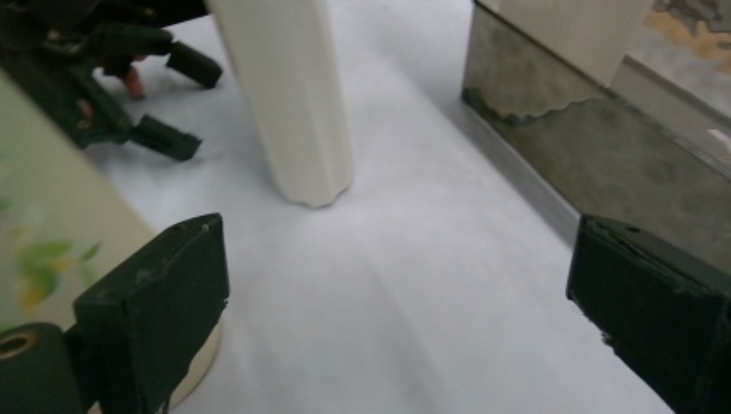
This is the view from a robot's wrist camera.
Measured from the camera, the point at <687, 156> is 150 mm away.
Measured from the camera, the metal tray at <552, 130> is 214 mm away.
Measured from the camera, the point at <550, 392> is 172 mm away.
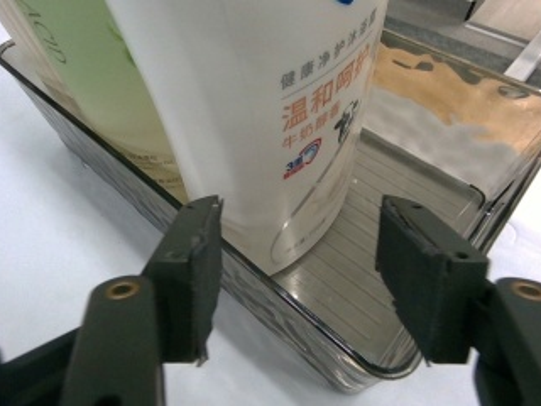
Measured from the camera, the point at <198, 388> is 178 mm away.
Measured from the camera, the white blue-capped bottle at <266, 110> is 106 mm away.
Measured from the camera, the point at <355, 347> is 185 mm away.
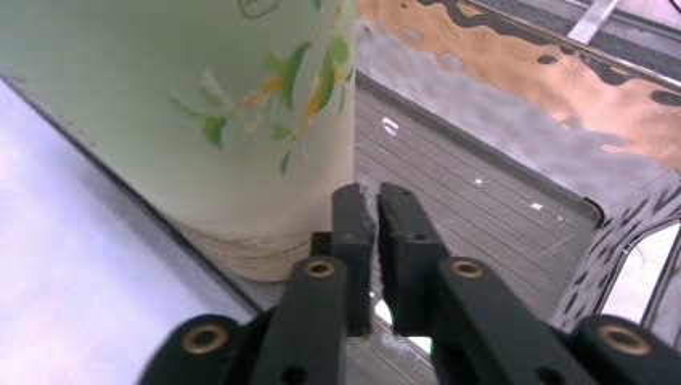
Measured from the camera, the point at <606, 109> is 148 mm away.
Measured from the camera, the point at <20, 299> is 174 mm away.
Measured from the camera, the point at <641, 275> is 168 mm away.
